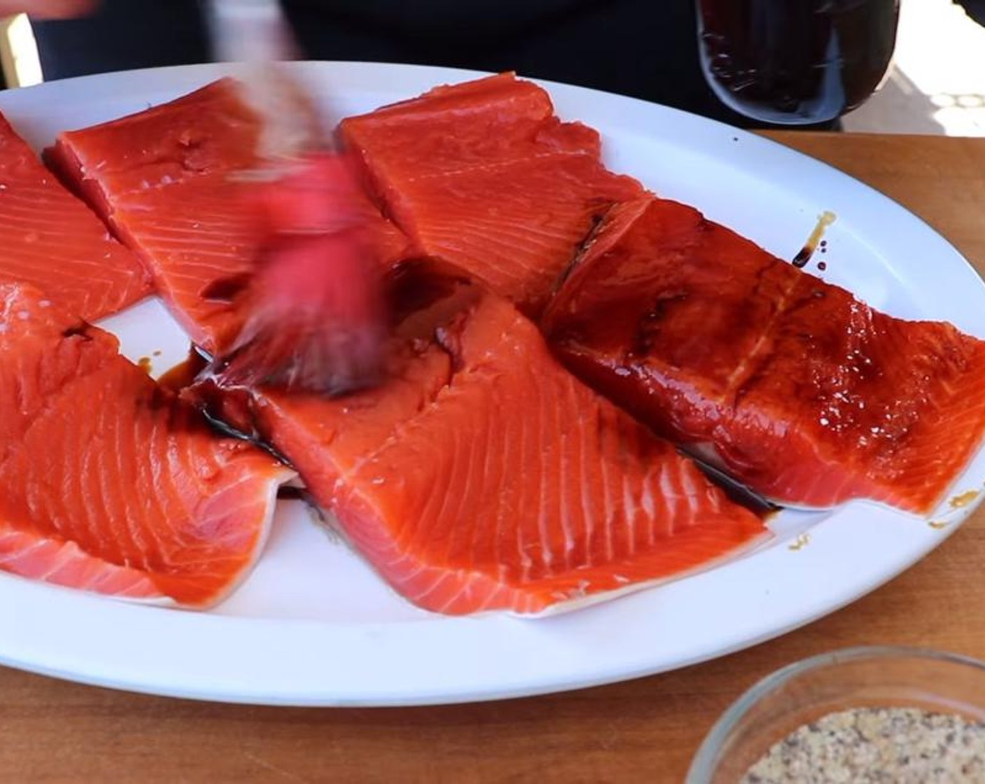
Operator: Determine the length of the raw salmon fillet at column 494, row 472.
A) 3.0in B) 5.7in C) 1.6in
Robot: B
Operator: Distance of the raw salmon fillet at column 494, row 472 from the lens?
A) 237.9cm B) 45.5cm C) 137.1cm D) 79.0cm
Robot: B
